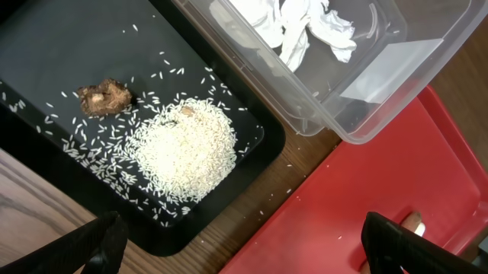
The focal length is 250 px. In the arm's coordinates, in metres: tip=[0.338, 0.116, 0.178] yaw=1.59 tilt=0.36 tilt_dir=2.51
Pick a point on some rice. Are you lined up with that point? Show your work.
Rice: at (187, 148)
Where the gripper would land: (206, 140)
Gap right in the image ≈ -0.021 m
Gap up in the image ≈ -0.009 m
Image right, in the arm's axes = (cos(yaw), sin(yaw)) = (cos(1.59), sin(1.59)) = (-0.019, 1.000)
Image up, in the arm's axes = (-sin(yaw), cos(yaw)) = (-1.000, -0.019)
Move = gap right × image right + gap up × image up = -0.021 × (-0.019, 1.000) + (-0.009) × (-1.000, -0.019) = (0.009, -0.021) m
Target = tip + move = (0.338, 0.116) + (0.009, -0.021) = (0.347, 0.095) m
Distance to move = √(0.009² + (-0.021)²) = 0.023 m
Lined up (within 0.02 m)? 0.023 ≥ 0.02, so no
